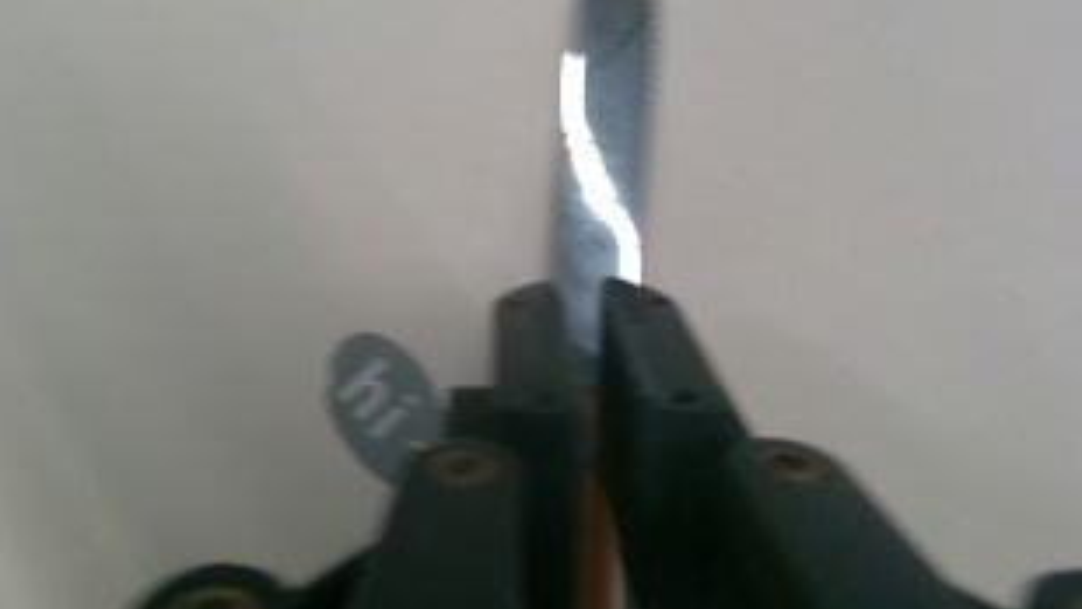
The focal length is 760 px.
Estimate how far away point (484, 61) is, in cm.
14.7
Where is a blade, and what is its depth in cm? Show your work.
Position in the image: (607, 54)
Edge pixels: (562, 127), (645, 132)
Size in pixels = √((645 − 562)² + (132 − 127)²) = 83 px
True size ≈ 1.6 cm
Depth = focal length × true size / size in pixels = 760 × 1.6 / 83 = 14.7 cm
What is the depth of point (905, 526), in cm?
12.3
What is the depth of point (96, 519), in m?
0.137
